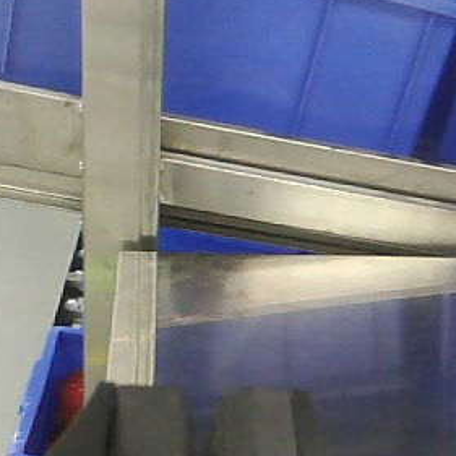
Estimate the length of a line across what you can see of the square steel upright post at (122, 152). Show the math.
True size ≈ 5.8 cm
Endpoints: (85, 152), (159, 152)
Size in pixels = 159 − 85 = 74 px
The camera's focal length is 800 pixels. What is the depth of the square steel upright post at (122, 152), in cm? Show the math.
Distance = focal length × true size ÷ size in pixels = 800 × 5.8 ÷ 74 = 62.7 cm
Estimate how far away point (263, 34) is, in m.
0.729
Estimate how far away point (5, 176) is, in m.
0.702
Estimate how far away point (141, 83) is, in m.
0.609
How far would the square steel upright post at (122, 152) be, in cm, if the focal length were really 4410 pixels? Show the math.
Distance = focal length × true size ÷ size in pixels = 4410 × 5.8 ÷ 74 = 345.6 cm
